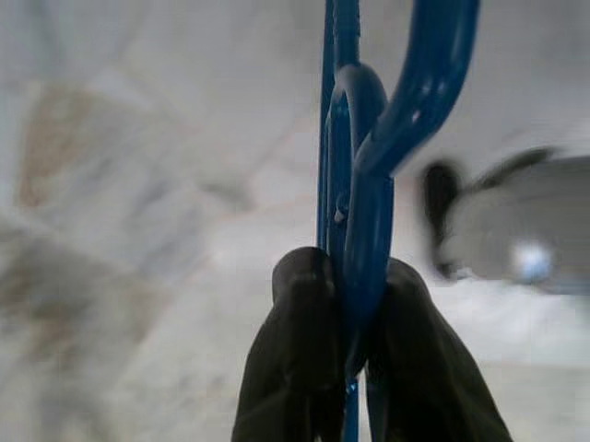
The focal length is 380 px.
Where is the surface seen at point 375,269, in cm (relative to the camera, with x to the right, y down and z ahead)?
(1.3, 0.8, 6.8)

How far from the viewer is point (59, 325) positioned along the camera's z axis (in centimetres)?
80.2

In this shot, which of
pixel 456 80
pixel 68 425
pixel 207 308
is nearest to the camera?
pixel 456 80

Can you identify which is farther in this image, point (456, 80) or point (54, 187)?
point (54, 187)

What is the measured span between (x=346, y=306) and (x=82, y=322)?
0.89m

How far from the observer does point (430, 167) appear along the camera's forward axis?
0.57 metres

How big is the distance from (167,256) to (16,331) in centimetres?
41.4

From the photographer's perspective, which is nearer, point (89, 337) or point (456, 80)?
point (456, 80)

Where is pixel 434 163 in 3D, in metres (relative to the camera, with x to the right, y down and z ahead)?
(0.204, -0.092, 0.571)

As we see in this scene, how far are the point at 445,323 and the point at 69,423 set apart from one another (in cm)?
104.7

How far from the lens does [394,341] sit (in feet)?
0.21

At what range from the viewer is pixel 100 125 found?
715 mm

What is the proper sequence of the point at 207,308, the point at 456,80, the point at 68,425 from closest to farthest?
1. the point at 456,80
2. the point at 207,308
3. the point at 68,425

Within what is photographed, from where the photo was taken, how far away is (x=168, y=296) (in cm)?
74.3

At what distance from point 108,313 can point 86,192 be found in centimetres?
25.6

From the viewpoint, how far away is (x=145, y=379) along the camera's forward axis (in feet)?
2.62

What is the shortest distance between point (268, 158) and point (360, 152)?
0.57 metres

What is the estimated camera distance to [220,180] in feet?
2.13

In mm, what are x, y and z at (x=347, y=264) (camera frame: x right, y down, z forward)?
(9, 8, 71)

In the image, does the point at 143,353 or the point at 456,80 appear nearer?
the point at 456,80

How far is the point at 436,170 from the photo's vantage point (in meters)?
0.57

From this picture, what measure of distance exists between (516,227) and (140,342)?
2.514 feet

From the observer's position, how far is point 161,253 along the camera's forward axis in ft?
2.37
